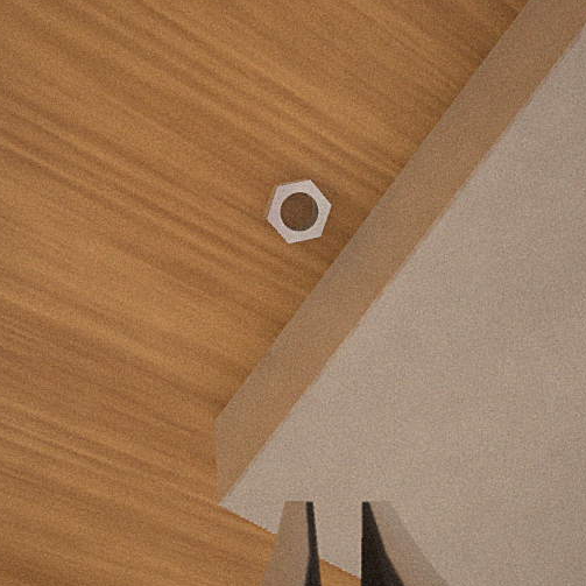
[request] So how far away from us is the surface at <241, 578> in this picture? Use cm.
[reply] It's about 21.8 centimeters away.
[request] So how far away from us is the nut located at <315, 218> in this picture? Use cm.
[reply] Around 17.7 centimeters.
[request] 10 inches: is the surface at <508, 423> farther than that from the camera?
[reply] No.
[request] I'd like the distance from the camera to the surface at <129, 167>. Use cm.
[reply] That's 17.0 centimeters.
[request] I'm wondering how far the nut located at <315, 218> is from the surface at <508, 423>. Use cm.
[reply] Roughly 8.9 centimeters in a straight line.
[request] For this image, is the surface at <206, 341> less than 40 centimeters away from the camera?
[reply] Yes.
